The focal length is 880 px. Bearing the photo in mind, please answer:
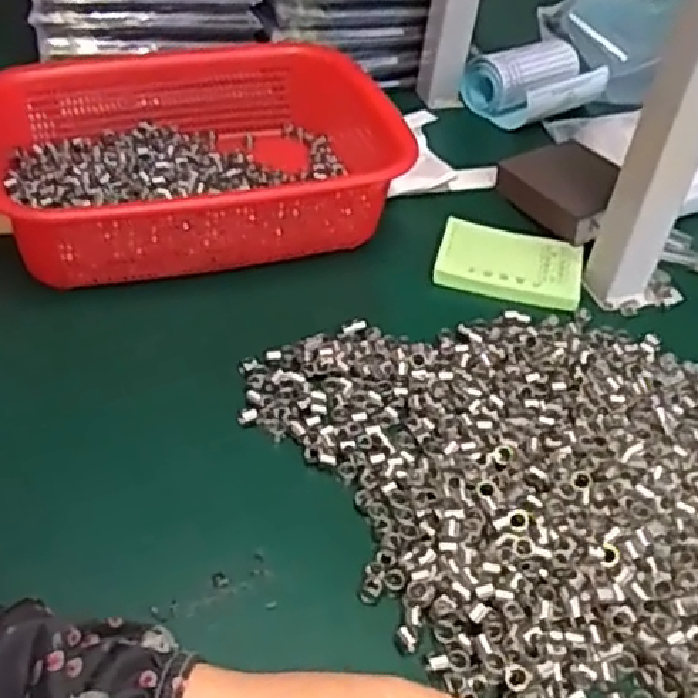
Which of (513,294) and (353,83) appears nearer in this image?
(513,294)

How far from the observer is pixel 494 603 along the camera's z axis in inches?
16.10

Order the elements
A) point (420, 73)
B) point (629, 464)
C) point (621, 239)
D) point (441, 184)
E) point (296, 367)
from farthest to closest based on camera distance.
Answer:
point (420, 73), point (441, 184), point (621, 239), point (296, 367), point (629, 464)

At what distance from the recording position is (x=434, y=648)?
1.297 feet

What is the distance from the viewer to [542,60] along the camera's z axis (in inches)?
32.70

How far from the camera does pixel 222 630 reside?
0.395 metres

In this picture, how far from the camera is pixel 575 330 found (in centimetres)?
58.2

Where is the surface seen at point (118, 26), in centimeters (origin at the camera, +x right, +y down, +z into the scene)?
(-19.5, -27.3, 73.2)

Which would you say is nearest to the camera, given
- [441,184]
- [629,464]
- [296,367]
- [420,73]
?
[629,464]

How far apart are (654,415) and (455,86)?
0.438 metres

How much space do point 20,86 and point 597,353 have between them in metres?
0.453

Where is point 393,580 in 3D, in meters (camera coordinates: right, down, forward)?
(0.020, 0.110, 0.418)

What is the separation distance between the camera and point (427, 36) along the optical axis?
818 mm

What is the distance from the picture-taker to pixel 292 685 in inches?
12.15

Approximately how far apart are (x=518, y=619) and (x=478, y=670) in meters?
0.032

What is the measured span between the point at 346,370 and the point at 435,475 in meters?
0.093

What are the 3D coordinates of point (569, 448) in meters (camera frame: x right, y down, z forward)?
(0.116, 0.054, 0.483)

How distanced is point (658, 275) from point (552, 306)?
88 millimetres

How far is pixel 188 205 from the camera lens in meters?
0.532

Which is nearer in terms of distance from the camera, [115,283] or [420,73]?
[115,283]

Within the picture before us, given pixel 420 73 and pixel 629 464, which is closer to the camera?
pixel 629 464

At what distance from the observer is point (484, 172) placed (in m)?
0.732

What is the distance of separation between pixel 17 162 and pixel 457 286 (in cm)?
34.1
